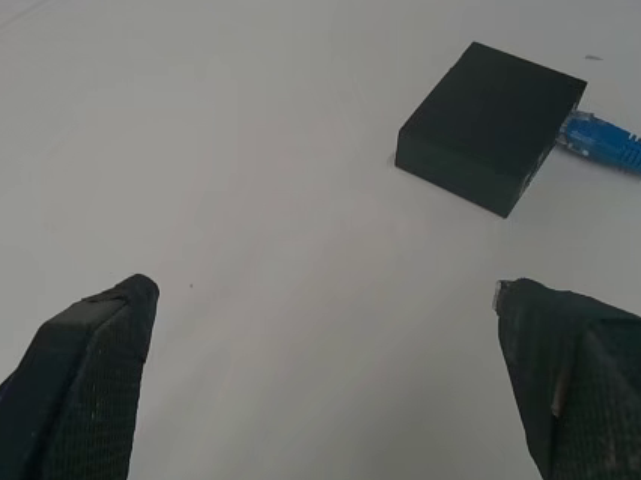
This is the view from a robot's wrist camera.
<question>Judging by the image, how wide do you think the small black box at pixel x=477, y=140 is?
[A] 29 millimeters [B] 44 millimeters</question>
<answer>B</answer>
